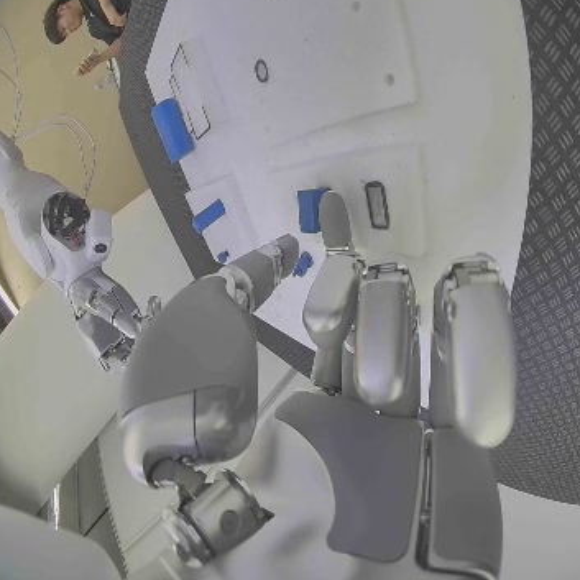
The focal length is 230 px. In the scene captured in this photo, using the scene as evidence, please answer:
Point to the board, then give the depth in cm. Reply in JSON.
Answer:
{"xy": [321, 53], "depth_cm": 8.6}

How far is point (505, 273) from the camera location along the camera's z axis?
8.6 cm

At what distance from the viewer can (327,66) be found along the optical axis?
0.088 m

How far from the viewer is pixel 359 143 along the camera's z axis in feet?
0.353

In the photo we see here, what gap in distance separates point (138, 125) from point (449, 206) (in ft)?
1.860

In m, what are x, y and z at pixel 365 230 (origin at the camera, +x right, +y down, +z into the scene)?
(0.047, -0.029, 0.131)

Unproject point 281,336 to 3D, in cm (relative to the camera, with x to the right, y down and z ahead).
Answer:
(-1.5, 6.6, 39.3)

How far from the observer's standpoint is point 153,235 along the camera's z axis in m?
1.232

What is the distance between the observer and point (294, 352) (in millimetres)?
394

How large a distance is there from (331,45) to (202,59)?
127 mm

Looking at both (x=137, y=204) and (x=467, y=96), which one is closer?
(x=467, y=96)

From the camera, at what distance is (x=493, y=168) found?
2.63 inches

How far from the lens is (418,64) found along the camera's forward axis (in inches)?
2.61

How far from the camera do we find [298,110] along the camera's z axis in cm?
11.5

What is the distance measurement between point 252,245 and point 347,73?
0.183 meters

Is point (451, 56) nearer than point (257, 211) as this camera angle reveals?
Yes

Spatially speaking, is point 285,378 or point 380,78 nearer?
point 380,78

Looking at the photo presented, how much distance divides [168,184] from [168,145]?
218 millimetres
